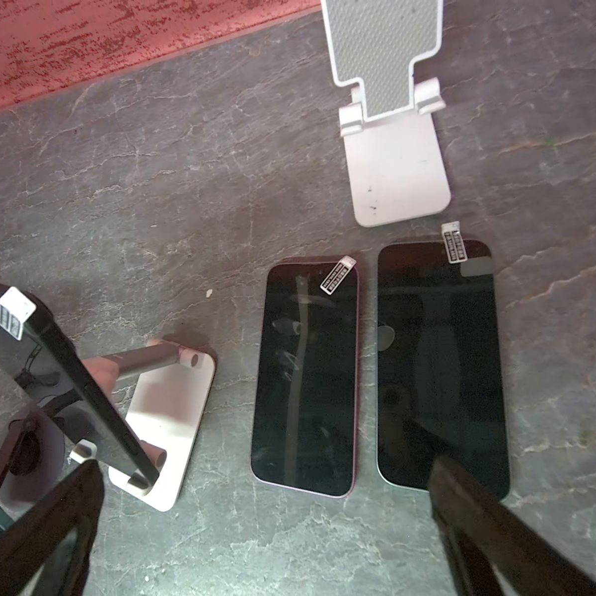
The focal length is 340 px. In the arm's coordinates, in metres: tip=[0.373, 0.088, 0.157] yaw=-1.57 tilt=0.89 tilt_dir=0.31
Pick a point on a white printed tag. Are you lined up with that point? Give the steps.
White printed tag: pixel (347, 261)
Where the gripper would land, going straight down: (338, 454)
Gap right in the image ≈ 0.017 m
Gap up in the image ≈ 0.122 m
Image right, in the arm's axes = (cos(yaw), sin(yaw)) = (cos(-1.57), sin(-1.57)) = (0.001, -1.000)
Image up, in the arm's axes = (-sin(yaw), cos(yaw)) = (1.000, 0.001)
Move = gap right × image right + gap up × image up = 0.017 × (0.001, -1.000) + 0.122 × (1.000, 0.001) = (0.122, -0.017) m
Target = tip + move = (0.373, 0.088) + (0.122, -0.017) = (0.495, 0.071) m
Length of the move = √(0.122² + (-0.017)²) = 0.123 m
Lined up (within 0.02 m)? 0.123 ≥ 0.02, so no
